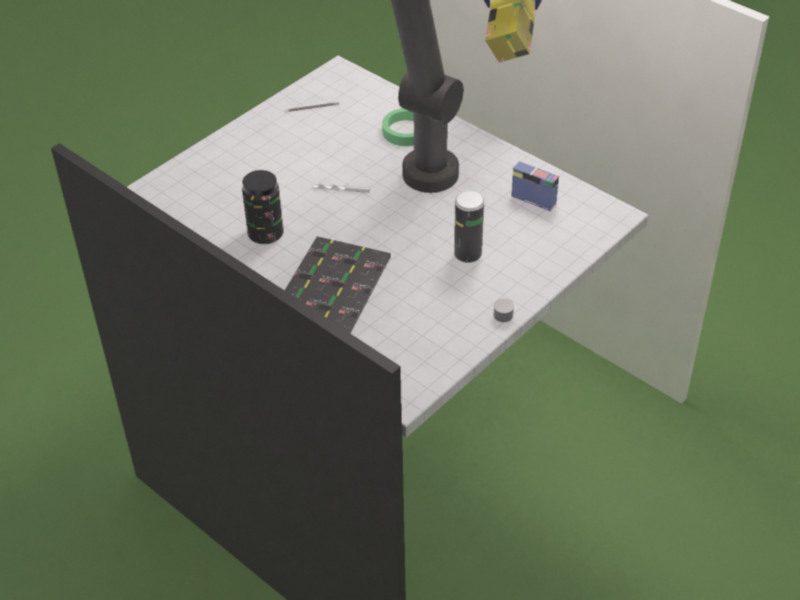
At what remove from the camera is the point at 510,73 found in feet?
9.67

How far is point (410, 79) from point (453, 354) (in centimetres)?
52.2

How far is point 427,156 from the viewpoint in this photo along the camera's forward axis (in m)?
2.46

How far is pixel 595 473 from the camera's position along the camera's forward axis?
302.2 centimetres

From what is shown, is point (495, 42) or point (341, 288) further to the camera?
point (495, 42)

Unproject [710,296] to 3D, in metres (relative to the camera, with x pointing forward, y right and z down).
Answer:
(3.437, 0.833, -0.009)

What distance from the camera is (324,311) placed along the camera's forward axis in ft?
7.42

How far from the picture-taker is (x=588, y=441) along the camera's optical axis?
3.09 meters

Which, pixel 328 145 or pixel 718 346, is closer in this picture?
pixel 328 145

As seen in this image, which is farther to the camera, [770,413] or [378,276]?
[770,413]

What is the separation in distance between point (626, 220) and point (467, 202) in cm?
35.1

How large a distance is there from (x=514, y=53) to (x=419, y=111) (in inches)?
11.03

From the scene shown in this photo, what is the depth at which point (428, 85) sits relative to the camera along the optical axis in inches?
91.81

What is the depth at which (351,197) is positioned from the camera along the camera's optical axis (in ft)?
8.19

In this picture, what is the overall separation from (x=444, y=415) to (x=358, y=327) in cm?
95.7

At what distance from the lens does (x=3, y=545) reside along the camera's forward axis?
2902mm

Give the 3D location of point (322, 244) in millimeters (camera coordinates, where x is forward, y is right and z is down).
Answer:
(2386, -144, -103)
